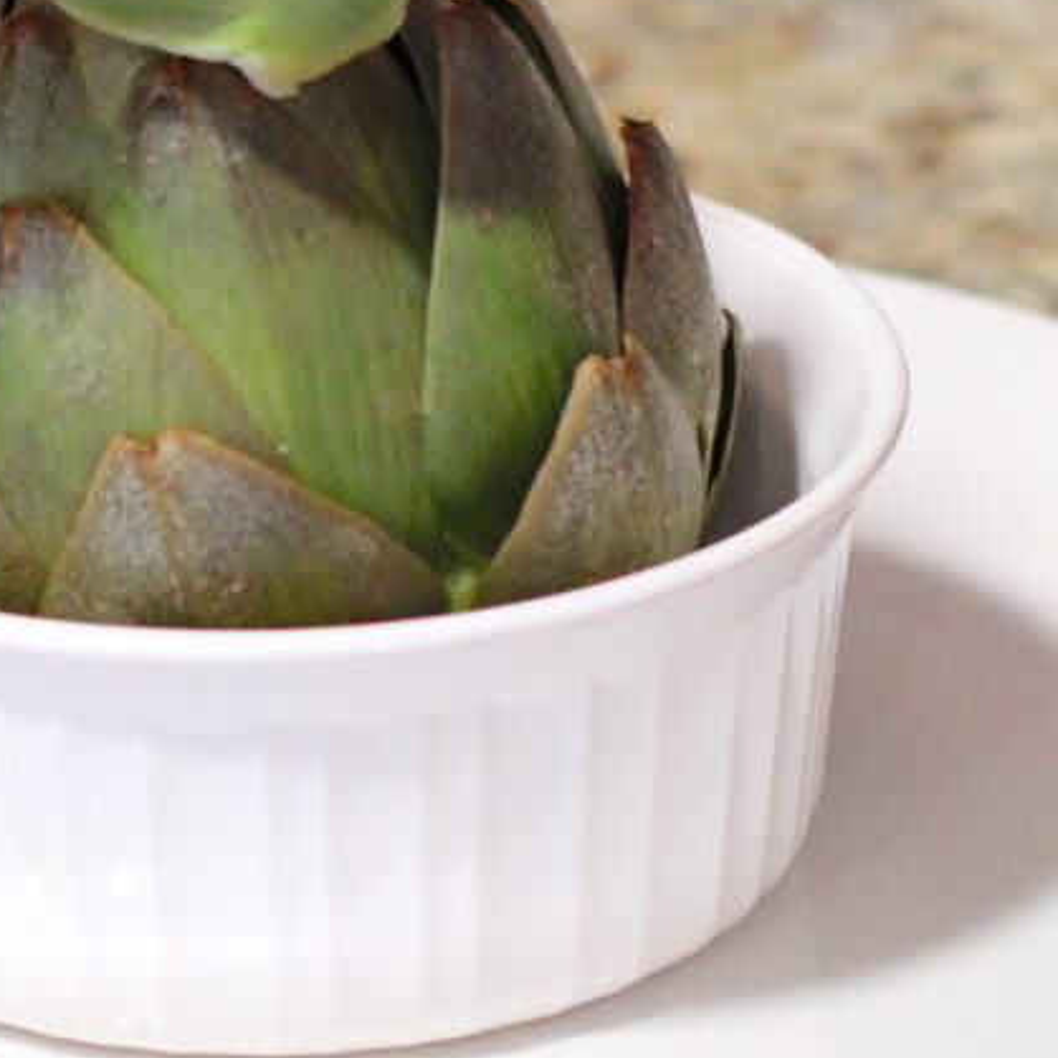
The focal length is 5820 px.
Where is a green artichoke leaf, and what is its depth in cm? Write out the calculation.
Location: (507, 274)
Edges: (487, 558), (502, 13)
Span in the image = √((502 − 487)² + (558 − 13)²) = 545 px
Actual span ≈ 5.8 cm
Depth = focal length × actual span ÷ span in the image = 5820 × 5.8 ÷ 545 = 61.9 cm
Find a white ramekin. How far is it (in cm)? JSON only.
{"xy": [284, 742], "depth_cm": 59.7}
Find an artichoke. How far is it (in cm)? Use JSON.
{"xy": [264, 327], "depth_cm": 61.6}
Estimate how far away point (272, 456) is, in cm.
61.4
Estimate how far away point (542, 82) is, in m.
0.64
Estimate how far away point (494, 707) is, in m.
0.60
